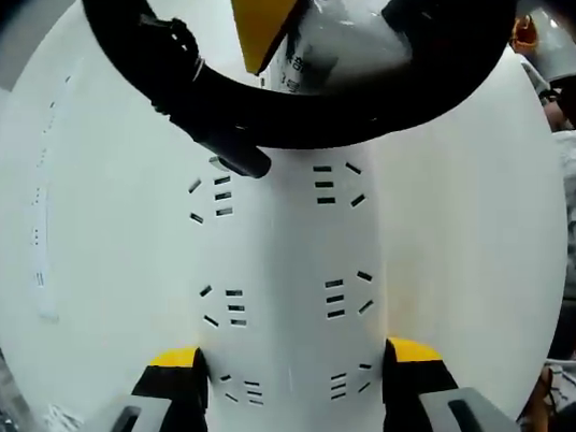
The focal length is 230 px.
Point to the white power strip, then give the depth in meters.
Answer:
(284, 292), 0.079 meters

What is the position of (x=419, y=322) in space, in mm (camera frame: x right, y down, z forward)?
(83, 64, 113)

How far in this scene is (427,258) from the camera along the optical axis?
0.381ft

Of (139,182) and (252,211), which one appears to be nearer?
(252,211)

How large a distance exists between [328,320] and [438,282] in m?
0.087

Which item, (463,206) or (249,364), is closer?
(249,364)

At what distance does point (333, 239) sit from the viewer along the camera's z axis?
0.084m

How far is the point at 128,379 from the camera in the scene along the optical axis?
111mm

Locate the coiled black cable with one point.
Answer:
(193, 77)

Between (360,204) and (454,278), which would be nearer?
(360,204)

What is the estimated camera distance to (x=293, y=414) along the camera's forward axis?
0.236 ft

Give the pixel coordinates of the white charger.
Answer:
(349, 40)

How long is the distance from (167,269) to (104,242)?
0.190 feet

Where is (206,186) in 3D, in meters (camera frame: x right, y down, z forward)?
(-0.033, -0.013, 0.089)

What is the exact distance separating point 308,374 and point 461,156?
163 mm

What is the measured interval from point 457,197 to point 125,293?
0.229 metres

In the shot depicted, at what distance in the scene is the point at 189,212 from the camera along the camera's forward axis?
3.58 inches

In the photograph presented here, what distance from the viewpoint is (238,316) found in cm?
8.0

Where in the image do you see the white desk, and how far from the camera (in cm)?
[118,292], 11.7 cm

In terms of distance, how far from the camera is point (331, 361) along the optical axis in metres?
0.077

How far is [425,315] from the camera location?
11.3cm
